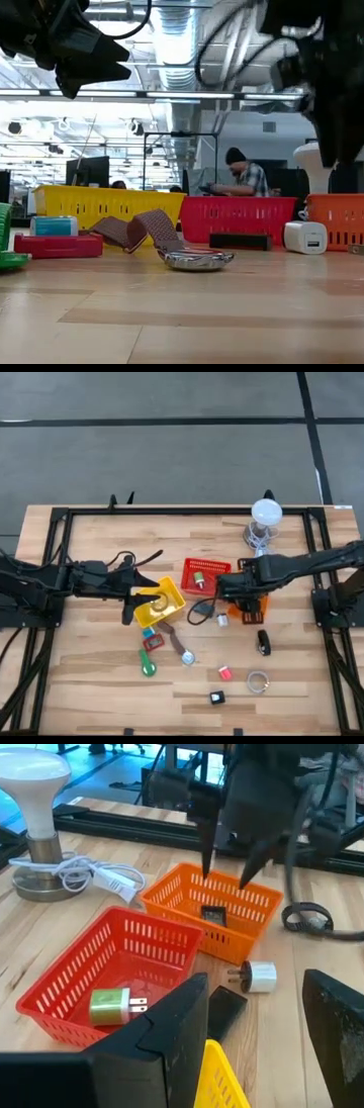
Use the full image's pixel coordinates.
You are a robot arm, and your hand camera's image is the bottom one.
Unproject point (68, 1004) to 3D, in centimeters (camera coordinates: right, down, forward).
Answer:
(-10.6, 7.5, 32.9)

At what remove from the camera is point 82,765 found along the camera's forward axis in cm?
368.3

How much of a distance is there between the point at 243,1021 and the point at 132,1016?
11.1cm

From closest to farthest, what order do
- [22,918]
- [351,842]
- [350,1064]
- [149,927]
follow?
[350,1064], [149,927], [22,918], [351,842]

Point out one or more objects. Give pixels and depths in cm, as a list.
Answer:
- green-and-white charger (111, 1008): 30.7 cm
- white plug (257, 976): 34.3 cm
- red basket (66, 981): 32.3 cm

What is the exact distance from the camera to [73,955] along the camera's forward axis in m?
0.33

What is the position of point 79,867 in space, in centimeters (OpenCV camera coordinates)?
(-13.6, -8.0, 46.8)

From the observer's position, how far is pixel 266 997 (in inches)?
13.97

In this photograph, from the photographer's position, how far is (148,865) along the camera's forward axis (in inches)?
22.49

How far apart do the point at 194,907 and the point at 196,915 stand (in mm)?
20

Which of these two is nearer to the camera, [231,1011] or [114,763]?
[231,1011]

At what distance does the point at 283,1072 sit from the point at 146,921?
20.9 cm

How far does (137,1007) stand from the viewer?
12.72 inches

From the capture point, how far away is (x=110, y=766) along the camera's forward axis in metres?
3.71

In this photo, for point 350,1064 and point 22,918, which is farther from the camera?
point 22,918

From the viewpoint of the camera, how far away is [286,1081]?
281 millimetres

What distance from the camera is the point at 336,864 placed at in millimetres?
580

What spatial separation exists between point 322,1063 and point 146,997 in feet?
0.91
